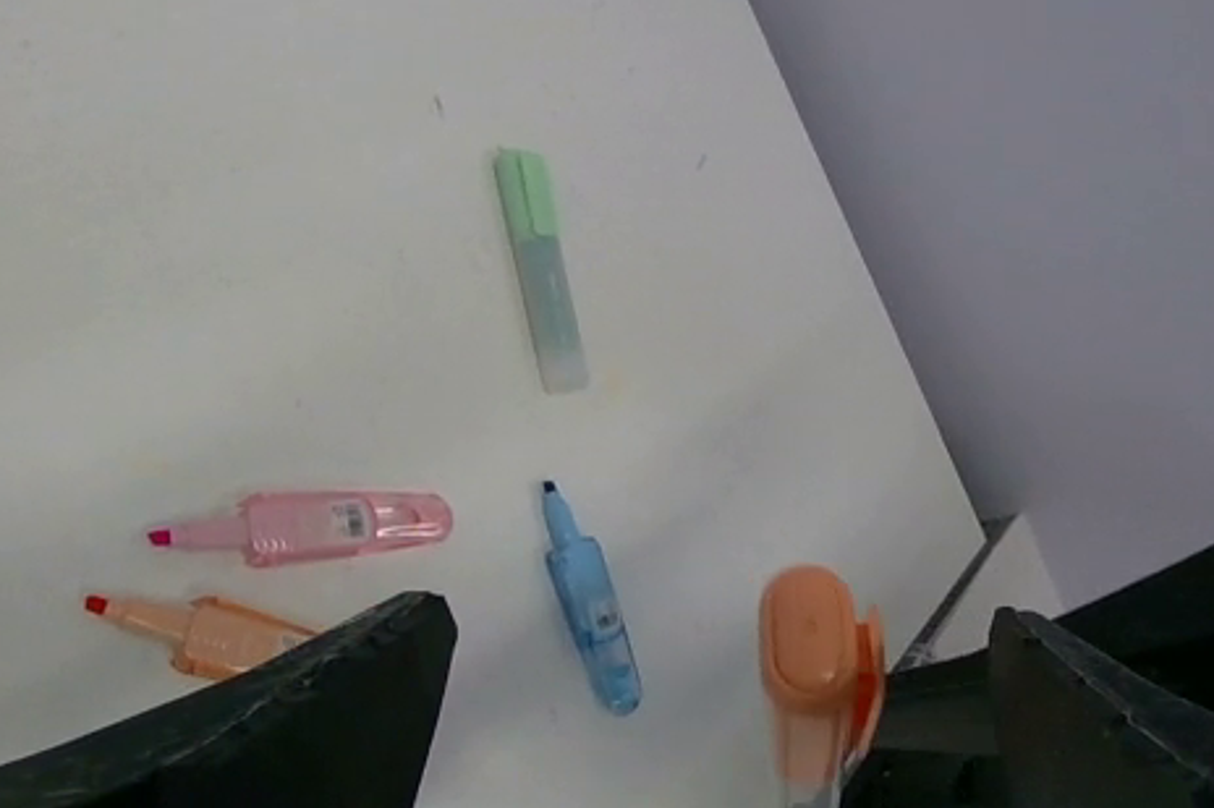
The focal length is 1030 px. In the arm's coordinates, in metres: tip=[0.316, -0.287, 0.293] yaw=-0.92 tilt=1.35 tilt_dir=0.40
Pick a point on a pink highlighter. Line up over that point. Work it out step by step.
Pink highlighter: pixel (278, 526)
Where the gripper would land: (94, 761)
Error right in the image ≈ 0.039 m
Error up in the image ≈ 0.086 m
Image right, in the arm's axes = (cos(yaw), sin(yaw)) = (cos(-0.92), sin(-0.92)) = (0.606, -0.796)
Image up, in the arm's axes = (-sin(yaw), cos(yaw)) = (0.796, 0.606)
Move = error right * image right + error up * image up = 0.039 * (0.606, -0.796) + 0.086 * (0.796, 0.606) = (0.092, 0.021) m
New position = tip + move = (0.316, -0.287) + (0.092, 0.021) = (0.408, -0.266) m
Length of the move = sqrt(0.092^2 + 0.021^2) = 0.094 m
Already lined up (within 0.02 m)? 0.094 >= 0.02, so no
